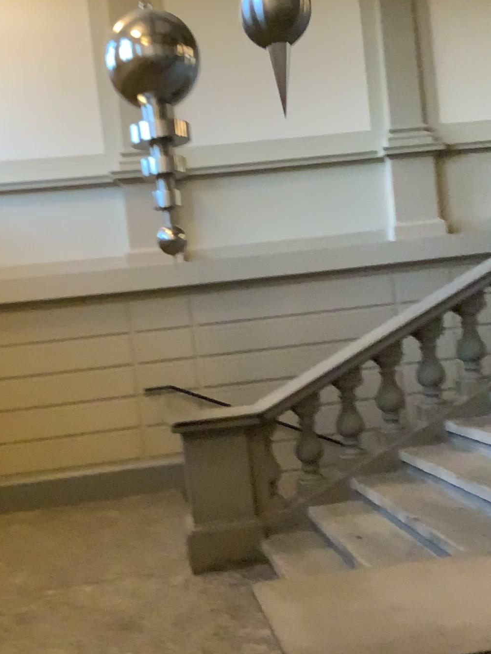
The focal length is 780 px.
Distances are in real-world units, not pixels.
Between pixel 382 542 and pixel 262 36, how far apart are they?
10.2 feet

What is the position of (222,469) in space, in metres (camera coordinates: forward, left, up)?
(4.91, 0.15, -0.91)

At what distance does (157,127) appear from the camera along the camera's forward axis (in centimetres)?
474

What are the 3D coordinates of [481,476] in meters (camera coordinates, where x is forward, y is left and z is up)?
(4.29, -1.29, -0.82)

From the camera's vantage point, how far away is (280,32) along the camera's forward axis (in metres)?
1.62

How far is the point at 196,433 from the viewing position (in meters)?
4.90

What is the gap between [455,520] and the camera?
391 cm

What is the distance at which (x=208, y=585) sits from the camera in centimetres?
453

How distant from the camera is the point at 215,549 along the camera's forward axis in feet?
15.7

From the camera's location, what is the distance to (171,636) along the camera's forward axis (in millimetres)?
3840

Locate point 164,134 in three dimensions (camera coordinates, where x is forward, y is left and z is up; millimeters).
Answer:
(4767, 495, 1170)

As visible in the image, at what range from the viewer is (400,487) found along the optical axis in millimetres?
4844

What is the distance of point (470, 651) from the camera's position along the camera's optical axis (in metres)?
1.41
